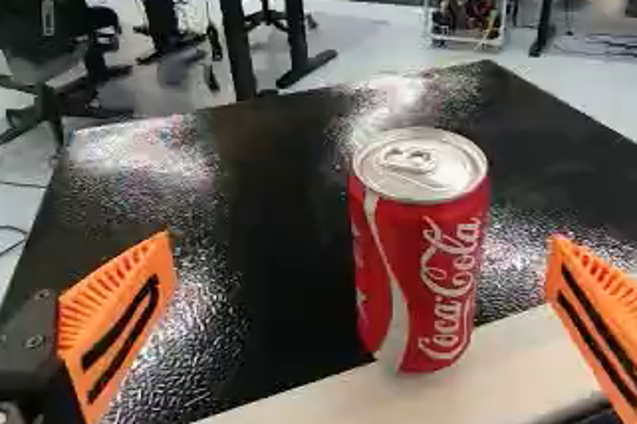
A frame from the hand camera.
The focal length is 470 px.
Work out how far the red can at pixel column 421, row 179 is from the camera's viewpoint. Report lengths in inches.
7.2
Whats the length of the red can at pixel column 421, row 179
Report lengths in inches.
4.3
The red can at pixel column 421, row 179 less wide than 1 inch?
Nope
